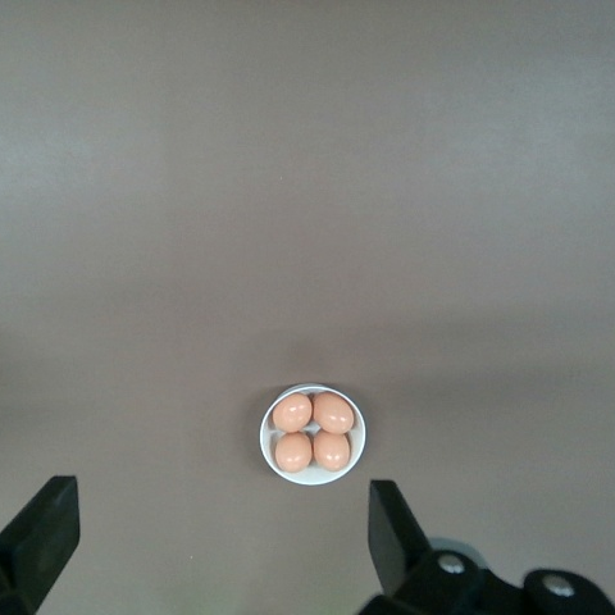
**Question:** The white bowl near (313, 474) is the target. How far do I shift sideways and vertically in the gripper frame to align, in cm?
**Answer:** Right by 7.4 centimeters / down by 17.3 centimeters.

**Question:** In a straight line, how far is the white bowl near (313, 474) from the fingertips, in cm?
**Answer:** 42.5 centimeters.

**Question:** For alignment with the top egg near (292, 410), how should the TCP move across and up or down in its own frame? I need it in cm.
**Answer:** Right by 5.0 centimeters / down by 9.6 centimeters.

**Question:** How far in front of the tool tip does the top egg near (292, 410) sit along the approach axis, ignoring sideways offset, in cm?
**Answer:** 37.4 centimeters.

